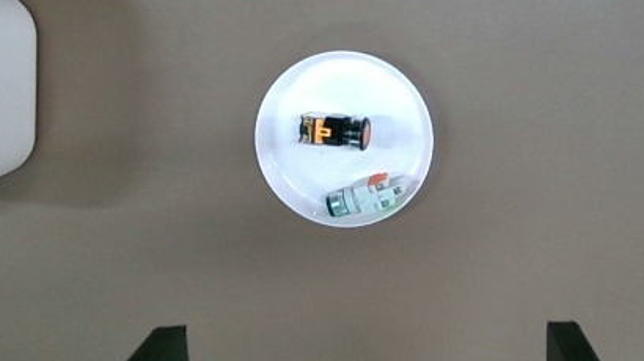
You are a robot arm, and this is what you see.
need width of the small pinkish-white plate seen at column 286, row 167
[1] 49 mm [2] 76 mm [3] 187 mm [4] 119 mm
3
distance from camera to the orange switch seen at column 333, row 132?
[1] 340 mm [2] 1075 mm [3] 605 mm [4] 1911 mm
3
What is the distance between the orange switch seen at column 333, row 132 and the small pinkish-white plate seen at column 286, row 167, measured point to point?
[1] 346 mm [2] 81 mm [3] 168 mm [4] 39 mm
2
